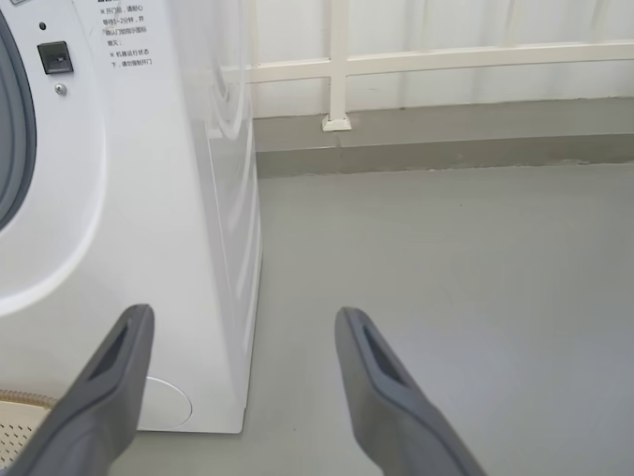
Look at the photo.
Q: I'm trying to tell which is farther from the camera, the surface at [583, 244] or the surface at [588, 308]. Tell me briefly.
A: The surface at [583, 244].
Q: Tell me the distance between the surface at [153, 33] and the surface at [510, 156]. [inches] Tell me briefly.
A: roughly 39.5 inches
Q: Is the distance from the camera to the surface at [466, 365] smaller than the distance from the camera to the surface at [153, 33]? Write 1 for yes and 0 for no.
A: 0
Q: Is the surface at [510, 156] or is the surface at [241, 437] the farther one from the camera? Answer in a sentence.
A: The surface at [510, 156] is farther.
